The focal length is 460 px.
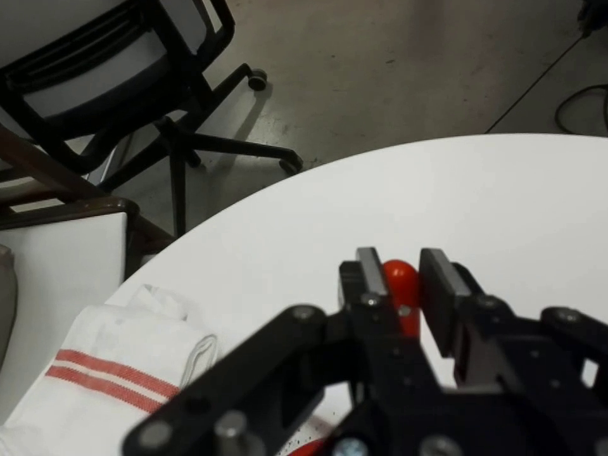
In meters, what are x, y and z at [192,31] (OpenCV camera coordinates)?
(-0.225, -0.396, 0.940)

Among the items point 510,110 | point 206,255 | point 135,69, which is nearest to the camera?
point 206,255

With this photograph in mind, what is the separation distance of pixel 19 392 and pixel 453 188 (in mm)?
651

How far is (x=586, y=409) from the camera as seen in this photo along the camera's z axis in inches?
3.24

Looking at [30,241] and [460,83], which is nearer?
[30,241]

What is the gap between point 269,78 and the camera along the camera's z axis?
1638 millimetres

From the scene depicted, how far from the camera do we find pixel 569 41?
1369 mm

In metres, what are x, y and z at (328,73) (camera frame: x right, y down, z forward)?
(0.082, -0.521, 1.568)

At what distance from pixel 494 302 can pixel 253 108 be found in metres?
1.545

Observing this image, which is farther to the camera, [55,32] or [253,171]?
[253,171]

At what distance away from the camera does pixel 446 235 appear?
402 millimetres

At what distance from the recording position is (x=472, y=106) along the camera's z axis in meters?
1.366

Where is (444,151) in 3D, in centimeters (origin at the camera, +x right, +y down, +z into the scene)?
(13.5, -7.4, 44.2)

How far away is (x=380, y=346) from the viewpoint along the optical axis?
0.101 m

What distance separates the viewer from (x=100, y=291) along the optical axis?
0.691m

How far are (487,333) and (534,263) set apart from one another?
29.3 cm

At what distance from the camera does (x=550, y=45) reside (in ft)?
4.534

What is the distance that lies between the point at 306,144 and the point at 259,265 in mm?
1064

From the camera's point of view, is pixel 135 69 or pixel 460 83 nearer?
pixel 135 69

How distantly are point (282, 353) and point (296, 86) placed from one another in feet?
5.134

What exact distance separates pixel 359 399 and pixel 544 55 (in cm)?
154.8

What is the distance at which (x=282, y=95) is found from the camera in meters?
1.584

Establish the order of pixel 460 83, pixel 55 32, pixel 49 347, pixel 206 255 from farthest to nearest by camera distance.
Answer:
pixel 460 83, pixel 55 32, pixel 49 347, pixel 206 255
